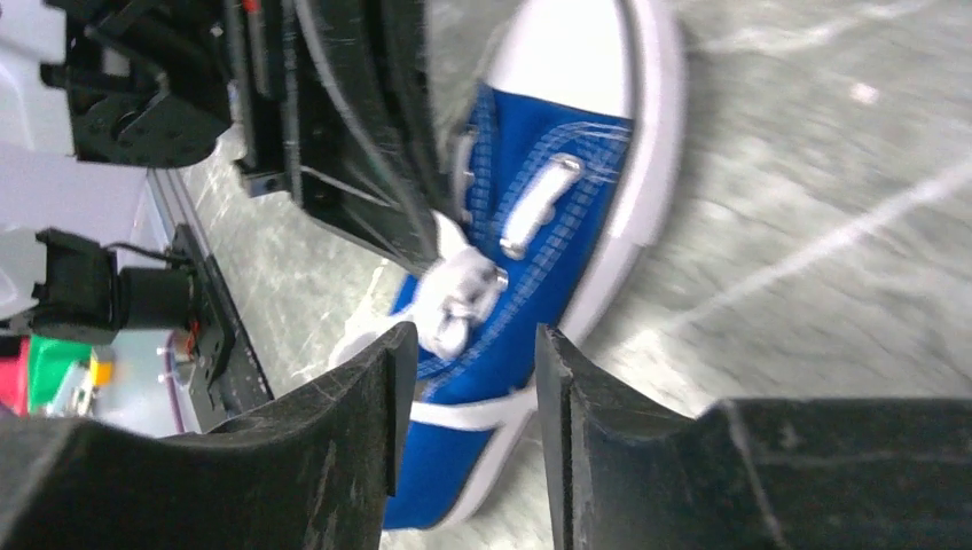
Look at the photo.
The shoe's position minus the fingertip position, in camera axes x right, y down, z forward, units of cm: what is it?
3.1, -6.2, 1.9
